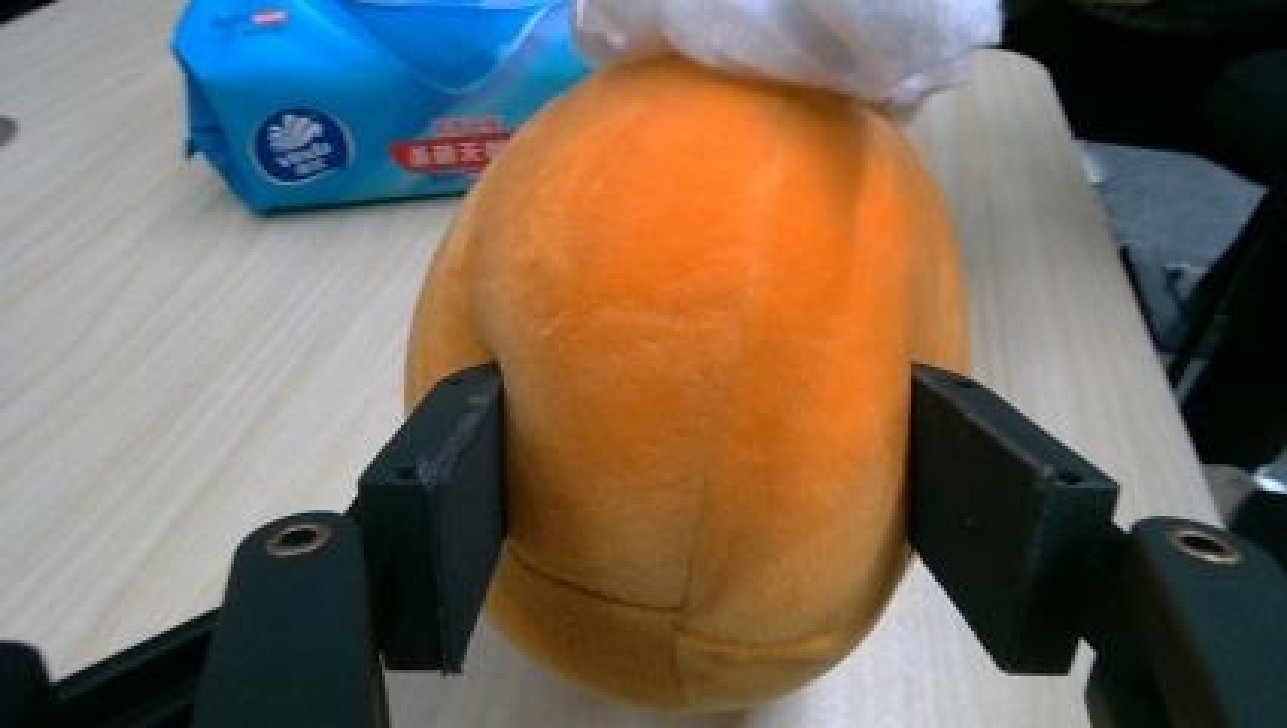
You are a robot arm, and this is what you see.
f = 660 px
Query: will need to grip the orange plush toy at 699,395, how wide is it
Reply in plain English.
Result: The real-world width of the orange plush toy at 699,395 is close to 7.7 cm.
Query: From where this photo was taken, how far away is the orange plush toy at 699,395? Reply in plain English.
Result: The orange plush toy at 699,395 lies at roughly 7.7 cm from the camera.
